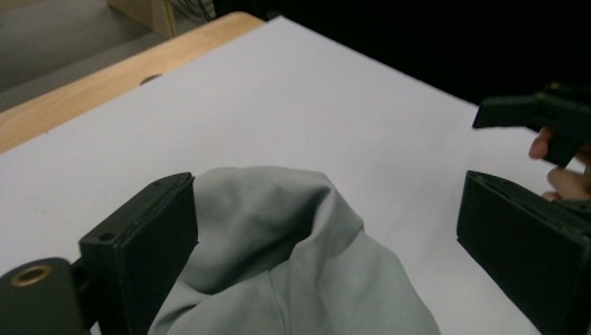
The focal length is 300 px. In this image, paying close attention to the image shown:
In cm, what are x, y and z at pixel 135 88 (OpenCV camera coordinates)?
(-20.2, -10.0, 38.3)

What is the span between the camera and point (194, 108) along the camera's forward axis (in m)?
0.371

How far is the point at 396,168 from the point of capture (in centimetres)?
33.6

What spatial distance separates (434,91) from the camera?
434 mm

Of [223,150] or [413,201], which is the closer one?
[413,201]

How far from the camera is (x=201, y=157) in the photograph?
0.324m

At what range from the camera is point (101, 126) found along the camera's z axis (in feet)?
1.113

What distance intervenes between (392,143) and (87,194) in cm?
32.8

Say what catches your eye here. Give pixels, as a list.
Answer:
- cloth (279,251)

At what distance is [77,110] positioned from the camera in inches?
14.86

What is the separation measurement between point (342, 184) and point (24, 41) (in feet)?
5.710

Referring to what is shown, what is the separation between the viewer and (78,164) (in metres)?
0.305

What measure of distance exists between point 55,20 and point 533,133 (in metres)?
1.970

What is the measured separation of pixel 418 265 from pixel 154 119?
12.68 inches

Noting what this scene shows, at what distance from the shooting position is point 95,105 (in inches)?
15.18

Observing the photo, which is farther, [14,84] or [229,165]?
[14,84]

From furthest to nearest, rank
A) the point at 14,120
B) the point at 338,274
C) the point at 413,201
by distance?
the point at 14,120
the point at 413,201
the point at 338,274

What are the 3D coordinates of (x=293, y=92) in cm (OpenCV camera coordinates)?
(-0.1, -9.9, 40.6)
